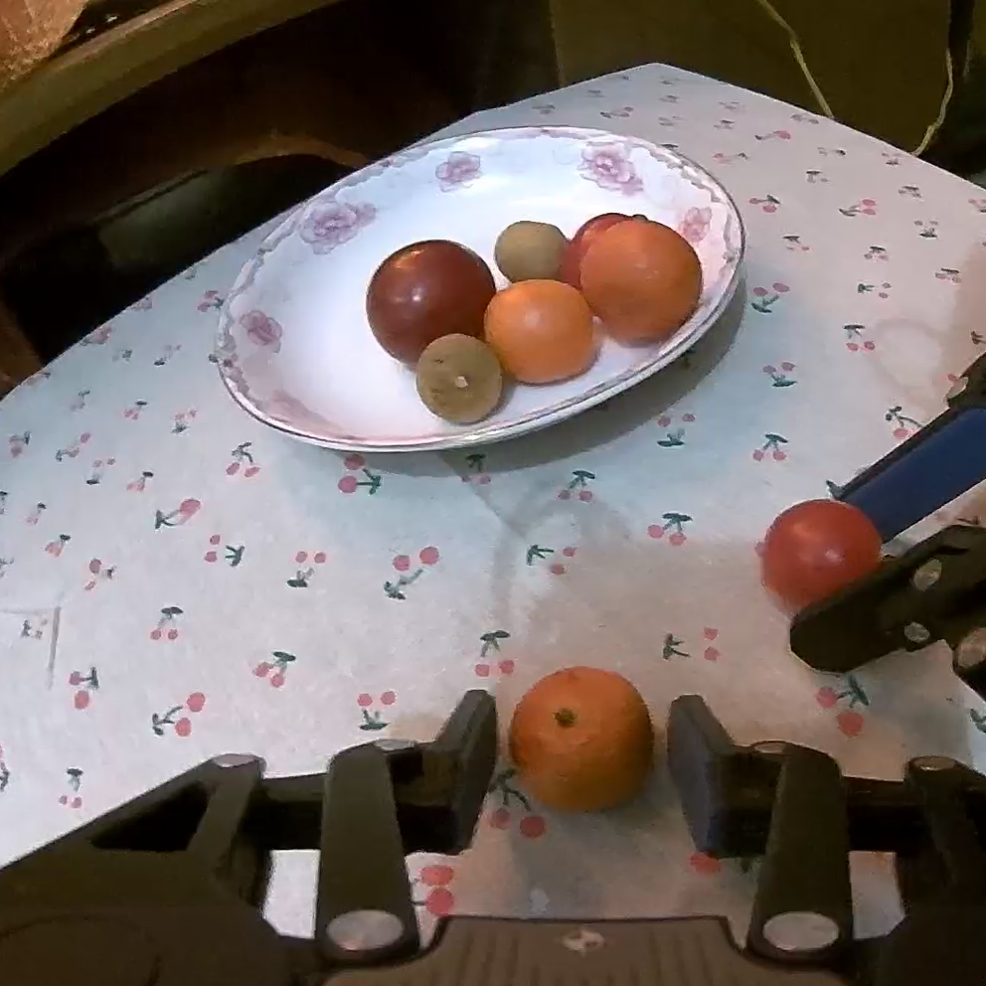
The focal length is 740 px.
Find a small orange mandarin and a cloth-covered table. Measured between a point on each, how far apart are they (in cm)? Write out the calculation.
Small orange mandarin: at (580, 736), depth ≈ 14.4 cm
Cloth-covered table: at (78, 603), depth ≈ 20.6 cm
Difference in the image plane ≈ 16.9 cm
Depth difference = 20.6 − 14.4 = 6.2 cm
Straight-line distance = √(difference in the image plane² + depth difference²) = √(16.9² + 6.2²) = 18.0 cm
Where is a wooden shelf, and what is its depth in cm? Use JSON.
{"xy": [198, 17], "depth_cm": 23.0}
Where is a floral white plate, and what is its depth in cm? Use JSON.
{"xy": [298, 345], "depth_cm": 24.5}
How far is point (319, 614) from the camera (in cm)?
19.6
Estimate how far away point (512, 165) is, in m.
0.28
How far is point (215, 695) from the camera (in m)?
0.18
